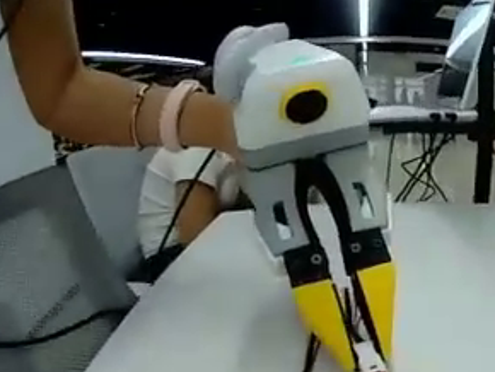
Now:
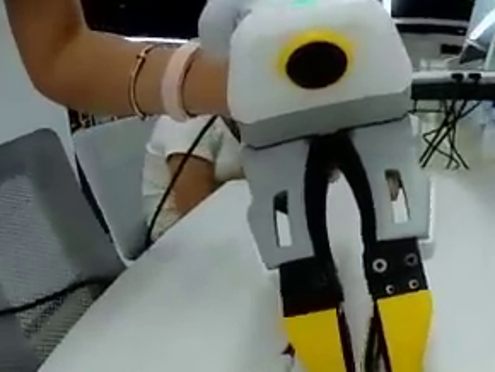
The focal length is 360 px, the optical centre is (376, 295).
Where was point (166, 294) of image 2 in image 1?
[182, 326]
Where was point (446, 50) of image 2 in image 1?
[421, 68]
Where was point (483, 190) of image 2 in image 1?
[460, 220]
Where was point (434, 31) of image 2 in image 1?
[410, 50]
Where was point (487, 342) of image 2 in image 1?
[462, 364]
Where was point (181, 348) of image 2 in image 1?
out of view
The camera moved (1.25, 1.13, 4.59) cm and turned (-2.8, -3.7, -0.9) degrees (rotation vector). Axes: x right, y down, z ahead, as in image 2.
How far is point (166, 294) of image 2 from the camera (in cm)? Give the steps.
In image 1: (182, 326)
Lens distortion: too large to triangulate
Depth by eye ≈ 24.4 cm
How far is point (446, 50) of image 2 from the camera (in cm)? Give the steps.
In image 1: (421, 68)
Lens distortion: too large to triangulate
Depth by eye ≈ 457.6 cm
